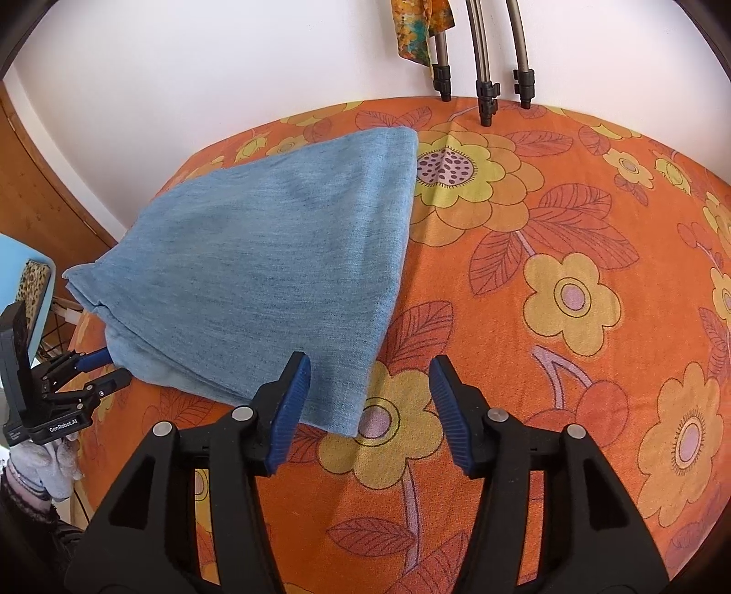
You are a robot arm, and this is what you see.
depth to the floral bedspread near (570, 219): 6 in.
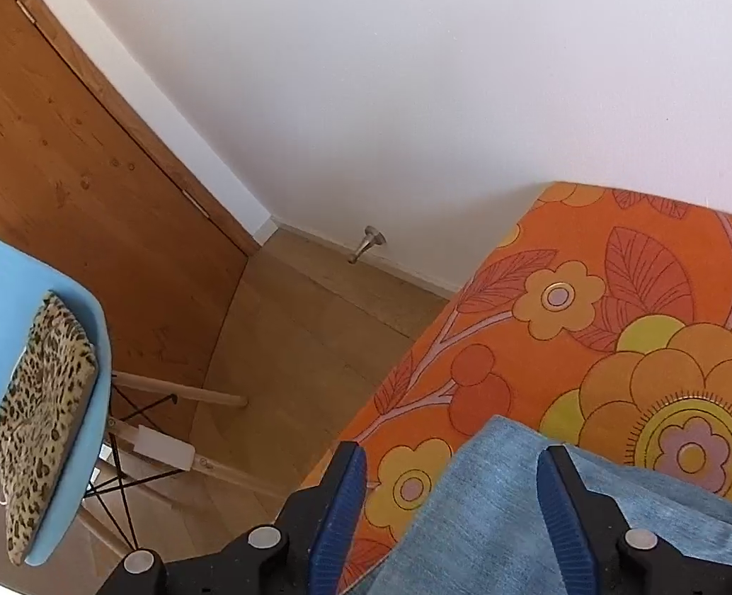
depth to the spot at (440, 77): 14 in.
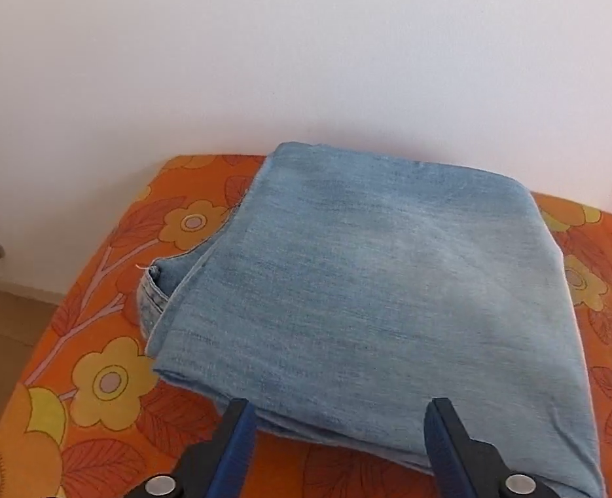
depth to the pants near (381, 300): 9 in.
